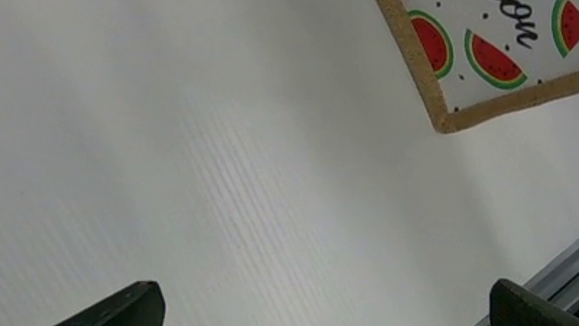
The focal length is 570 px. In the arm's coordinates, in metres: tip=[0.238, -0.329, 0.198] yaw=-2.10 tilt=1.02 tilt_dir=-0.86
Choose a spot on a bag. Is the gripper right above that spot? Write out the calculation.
Bag: at (498, 34)
Where the gripper would land: (170, 277)
Error right in the image ≈ 0.170 m
Error up in the image ≈ 0.140 m
Image right, in the arm's axes = (cos(yaw), sin(yaw)) = (cos(-2.10), sin(-2.10)) = (-0.505, -0.863)
Image up, in the arm's axes = (-sin(yaw), cos(yaw)) = (0.863, -0.505)
Move = error right × image right + error up × image up = 0.170 × (-0.505, -0.863) + 0.140 × (0.863, -0.505) = (0.035, -0.217) m
New position = tip + move = (0.238, -0.329) + (0.035, -0.217) = (0.273, -0.546) m
Distance to move = √(0.035² + (-0.217)²) = 0.220 m
Lined up (within 0.02 m)? 0.220 ≥ 0.02, so no
